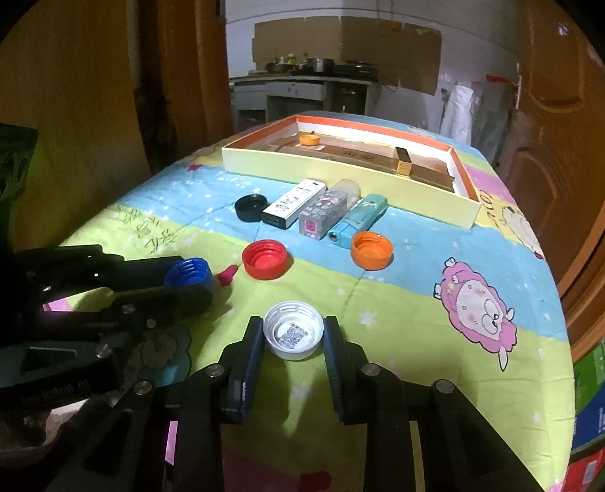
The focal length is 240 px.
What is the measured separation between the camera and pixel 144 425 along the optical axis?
0.142 feet

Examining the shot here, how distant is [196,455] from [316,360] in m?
0.086

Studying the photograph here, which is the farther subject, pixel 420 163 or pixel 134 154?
pixel 420 163

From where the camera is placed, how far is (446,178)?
297 millimetres

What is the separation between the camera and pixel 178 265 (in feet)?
0.442

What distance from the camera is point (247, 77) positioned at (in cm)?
168.8

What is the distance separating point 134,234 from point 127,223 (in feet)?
0.097

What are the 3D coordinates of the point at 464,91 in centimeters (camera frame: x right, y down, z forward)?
(95.6, -92.3, 98.8)

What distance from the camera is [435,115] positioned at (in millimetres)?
1697

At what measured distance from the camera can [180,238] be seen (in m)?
0.193

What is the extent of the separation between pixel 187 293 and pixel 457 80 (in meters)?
2.412

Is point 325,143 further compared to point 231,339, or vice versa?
point 325,143

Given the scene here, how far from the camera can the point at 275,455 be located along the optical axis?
0.079 metres

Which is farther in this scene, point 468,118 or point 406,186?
point 468,118

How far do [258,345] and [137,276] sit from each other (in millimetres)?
89

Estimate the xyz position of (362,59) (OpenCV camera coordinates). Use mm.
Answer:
(536, -1652, 1647)

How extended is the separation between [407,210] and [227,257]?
177mm

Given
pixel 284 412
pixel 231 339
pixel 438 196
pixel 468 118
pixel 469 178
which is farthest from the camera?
pixel 468 118

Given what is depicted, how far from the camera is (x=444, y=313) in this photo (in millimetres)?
138

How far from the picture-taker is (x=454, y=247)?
0.190m

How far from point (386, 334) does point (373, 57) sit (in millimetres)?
2324

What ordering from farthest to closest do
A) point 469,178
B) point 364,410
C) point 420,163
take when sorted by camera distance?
point 420,163
point 469,178
point 364,410

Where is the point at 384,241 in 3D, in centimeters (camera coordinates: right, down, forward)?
(6.1, -0.4, 17.4)
